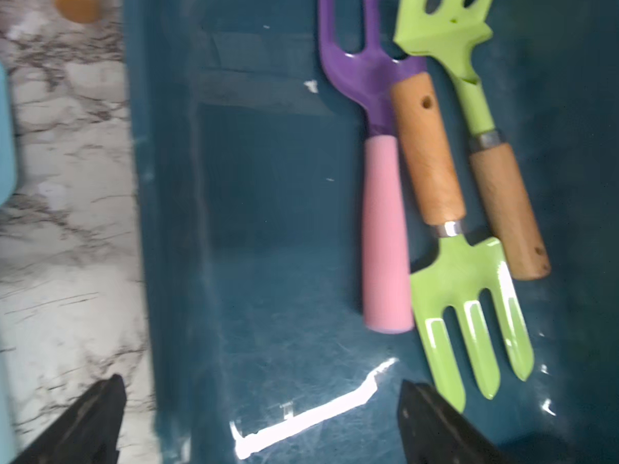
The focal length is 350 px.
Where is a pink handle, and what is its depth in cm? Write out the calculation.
Location: (389, 318)
Edges: (362, 236), (406, 232)
Apparent size = √((406 - 362)² + (236 - 232)²) = 44 px
True size ≈ 2.4 cm
Distance = focal length × true size / apparent size = 350 × 2.4 / 44 = 19.1 cm
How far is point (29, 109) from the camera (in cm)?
19.1
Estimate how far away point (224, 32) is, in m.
0.206
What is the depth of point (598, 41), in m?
0.199
